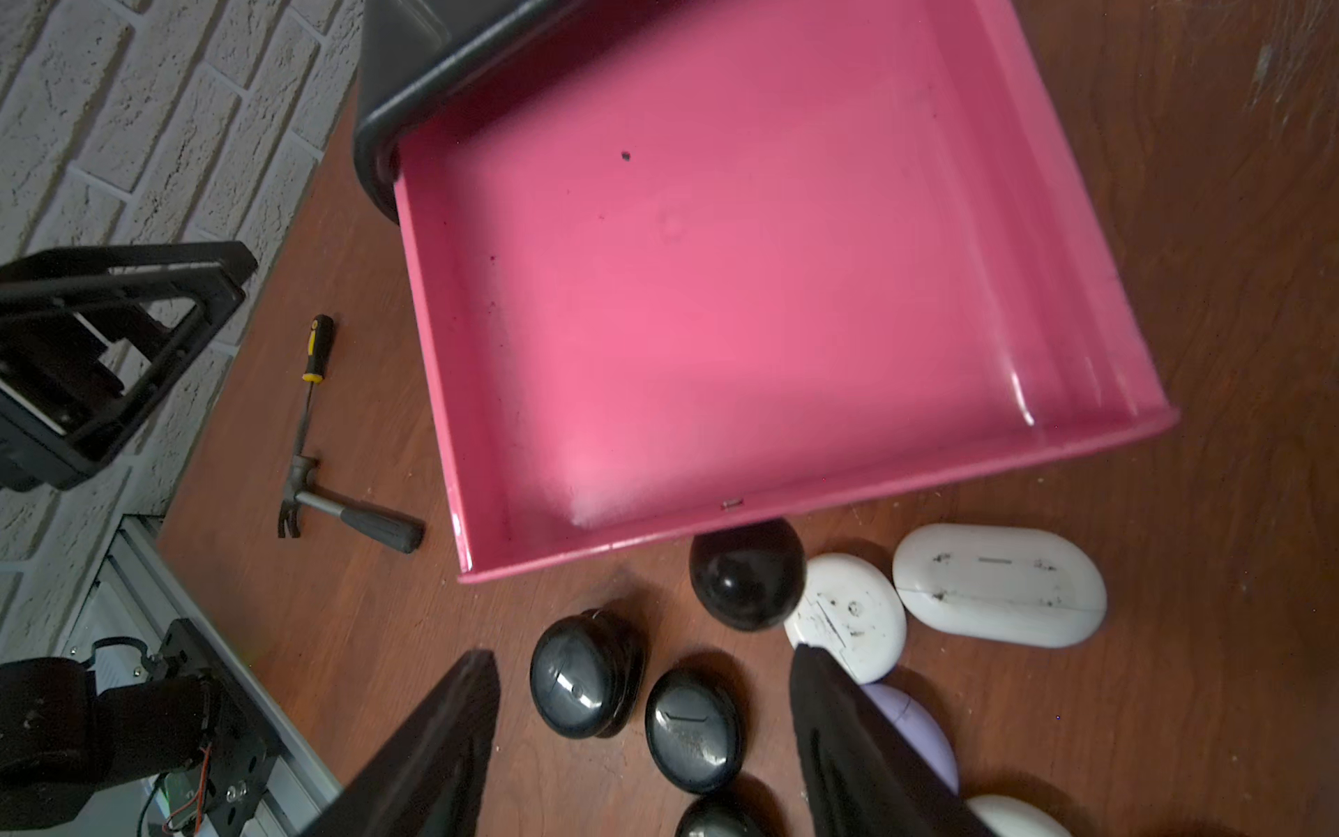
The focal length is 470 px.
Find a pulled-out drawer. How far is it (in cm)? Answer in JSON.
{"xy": [723, 291], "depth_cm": 14.3}
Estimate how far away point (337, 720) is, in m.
0.34
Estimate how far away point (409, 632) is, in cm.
32.6
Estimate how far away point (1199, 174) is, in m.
0.20
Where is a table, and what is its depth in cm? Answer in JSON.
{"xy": [1194, 217], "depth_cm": 19.6}
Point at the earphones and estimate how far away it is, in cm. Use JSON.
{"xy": [845, 615], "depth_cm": 19.8}
